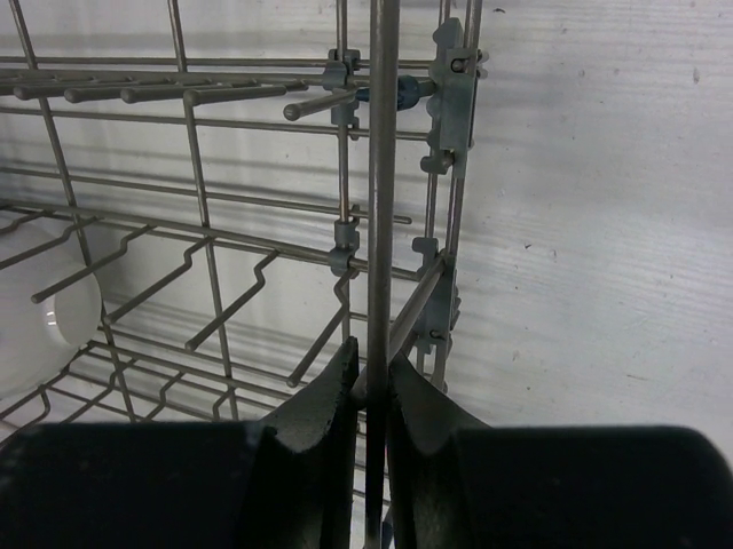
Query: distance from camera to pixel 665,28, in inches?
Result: 6.9 in
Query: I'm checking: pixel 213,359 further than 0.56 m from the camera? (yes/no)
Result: No
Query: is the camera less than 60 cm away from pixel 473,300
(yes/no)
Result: Yes
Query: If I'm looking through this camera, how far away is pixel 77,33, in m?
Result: 0.271 m
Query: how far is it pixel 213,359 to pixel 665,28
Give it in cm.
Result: 33.3 cm
